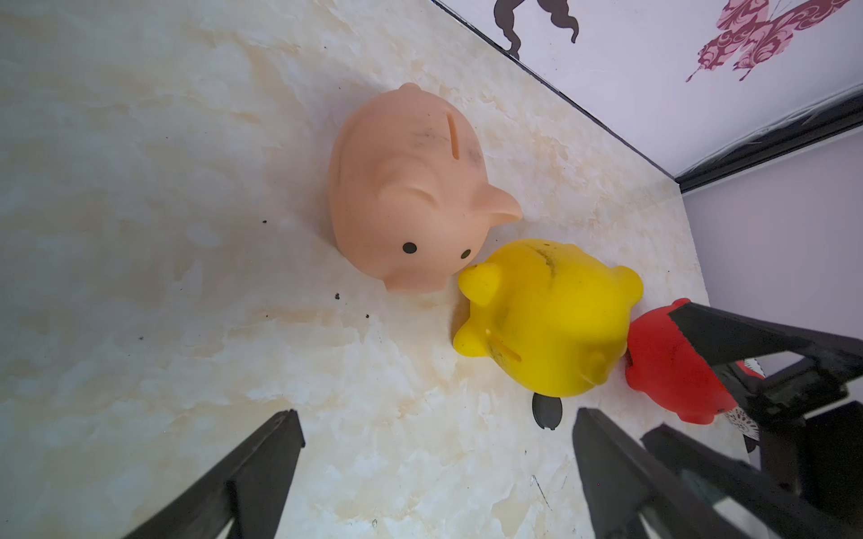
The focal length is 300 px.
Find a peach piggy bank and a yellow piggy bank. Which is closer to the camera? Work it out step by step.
Peach piggy bank: at (418, 206), depth ≈ 14.7 cm
Yellow piggy bank: at (553, 304), depth ≈ 18.5 cm
Depths: 14.7 < 18.5
Answer: peach piggy bank
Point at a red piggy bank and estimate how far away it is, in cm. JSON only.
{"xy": [666, 371], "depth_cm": 32.7}
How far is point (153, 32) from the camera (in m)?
0.192
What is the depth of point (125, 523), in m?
0.137
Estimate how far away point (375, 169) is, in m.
0.150
